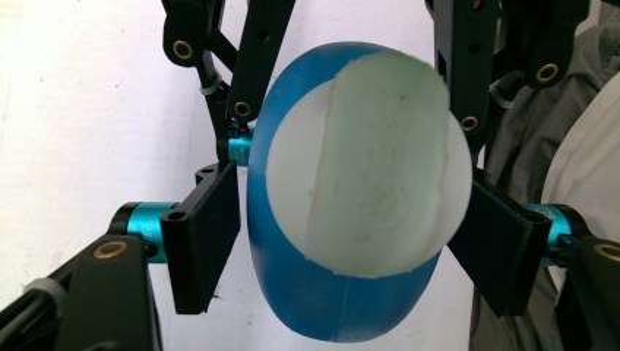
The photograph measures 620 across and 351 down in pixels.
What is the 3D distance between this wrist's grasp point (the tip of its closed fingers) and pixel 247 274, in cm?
22.9

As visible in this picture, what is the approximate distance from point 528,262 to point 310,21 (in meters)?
0.318

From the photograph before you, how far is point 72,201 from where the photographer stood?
0.306m

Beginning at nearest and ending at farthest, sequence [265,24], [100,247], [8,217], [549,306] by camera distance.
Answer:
[100,247]
[265,24]
[8,217]
[549,306]

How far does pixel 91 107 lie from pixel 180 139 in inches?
3.66

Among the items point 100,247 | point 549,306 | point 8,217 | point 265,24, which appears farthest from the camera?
point 549,306

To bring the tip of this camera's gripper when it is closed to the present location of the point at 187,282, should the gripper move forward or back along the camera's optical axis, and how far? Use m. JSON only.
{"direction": "back", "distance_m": 0.037}

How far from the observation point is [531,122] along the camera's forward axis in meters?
0.354

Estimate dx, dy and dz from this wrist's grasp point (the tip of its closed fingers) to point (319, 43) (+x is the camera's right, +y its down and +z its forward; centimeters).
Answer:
(0.0, -14.5, 21.5)

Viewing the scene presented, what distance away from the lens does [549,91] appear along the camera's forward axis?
1.139 ft

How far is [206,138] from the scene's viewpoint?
1.038 feet

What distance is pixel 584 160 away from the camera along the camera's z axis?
12.35 inches

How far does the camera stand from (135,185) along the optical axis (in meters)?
0.310

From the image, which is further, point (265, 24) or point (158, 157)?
point (158, 157)

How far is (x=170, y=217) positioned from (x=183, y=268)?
0.50 inches

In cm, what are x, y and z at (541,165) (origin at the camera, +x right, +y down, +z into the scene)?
(25.2, -1.0, 34.3)

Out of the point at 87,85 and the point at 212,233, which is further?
the point at 87,85

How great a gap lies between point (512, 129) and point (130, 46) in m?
0.424

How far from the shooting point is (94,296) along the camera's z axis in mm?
52

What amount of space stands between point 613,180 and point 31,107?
553 millimetres

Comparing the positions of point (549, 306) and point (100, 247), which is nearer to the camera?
point (100, 247)

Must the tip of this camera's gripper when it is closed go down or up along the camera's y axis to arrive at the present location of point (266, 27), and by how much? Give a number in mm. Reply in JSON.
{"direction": "up", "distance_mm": 53}

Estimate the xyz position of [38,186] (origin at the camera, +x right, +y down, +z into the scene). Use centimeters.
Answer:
(-26.3, 1.1, 30.5)

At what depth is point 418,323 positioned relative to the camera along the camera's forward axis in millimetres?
321

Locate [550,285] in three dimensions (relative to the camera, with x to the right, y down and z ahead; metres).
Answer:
(0.256, 0.118, 0.336)

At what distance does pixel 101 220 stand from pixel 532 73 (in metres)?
0.351

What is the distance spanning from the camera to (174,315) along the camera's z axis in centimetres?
30.6
